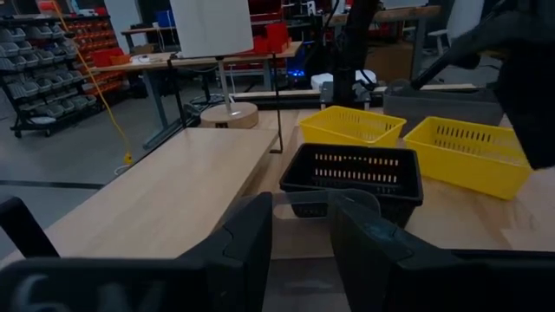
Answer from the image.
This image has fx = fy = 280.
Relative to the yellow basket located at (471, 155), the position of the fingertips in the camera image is lower.
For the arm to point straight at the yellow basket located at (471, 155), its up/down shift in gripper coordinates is 6.4 cm down.
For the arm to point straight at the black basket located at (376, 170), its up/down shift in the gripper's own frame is 9.6 cm down.
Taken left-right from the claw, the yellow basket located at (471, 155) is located 23.8 cm to the right.
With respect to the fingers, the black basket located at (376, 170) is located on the right.
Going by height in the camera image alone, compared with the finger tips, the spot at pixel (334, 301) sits lower.
